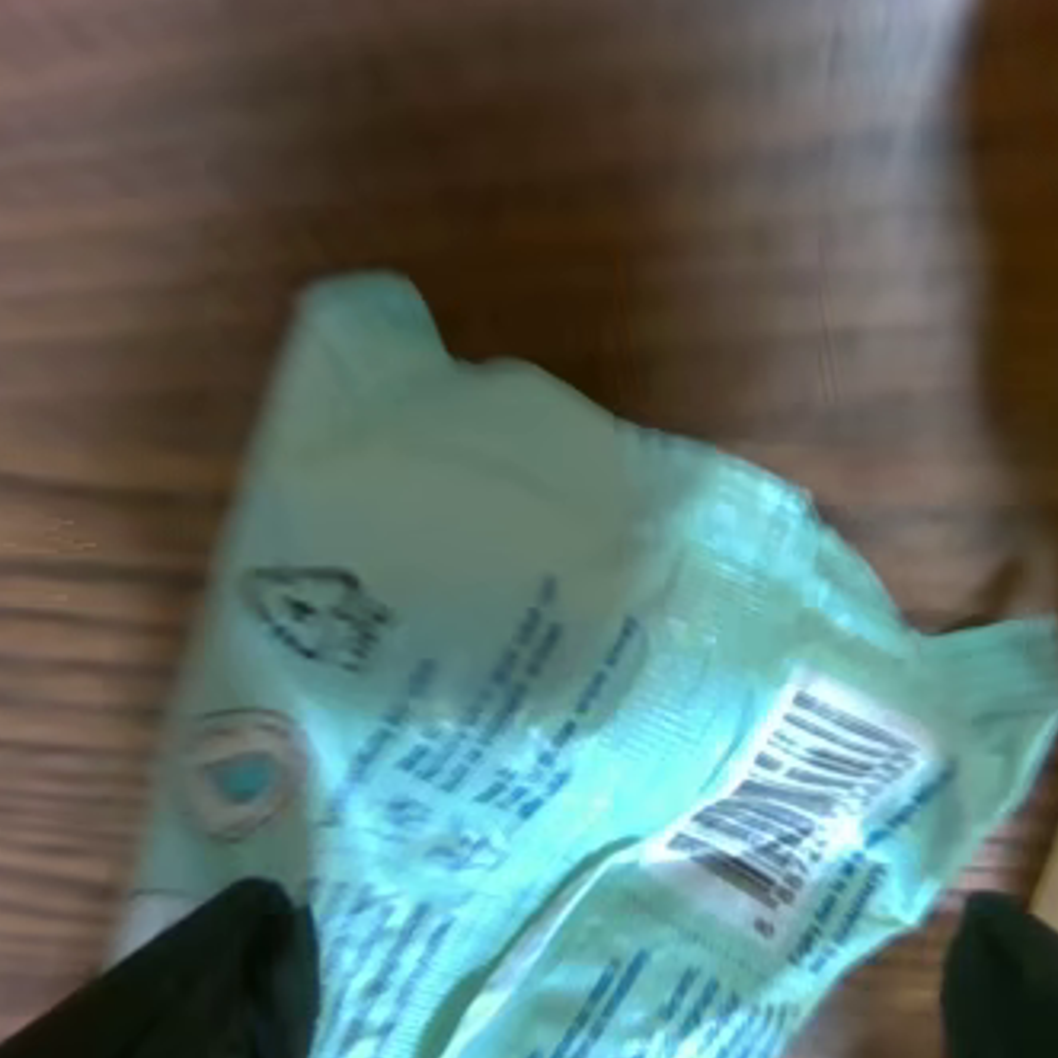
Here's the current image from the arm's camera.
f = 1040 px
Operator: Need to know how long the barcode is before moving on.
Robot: Roughly 1.0 inches.
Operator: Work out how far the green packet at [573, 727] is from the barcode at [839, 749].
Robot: About 1.1 inches apart.
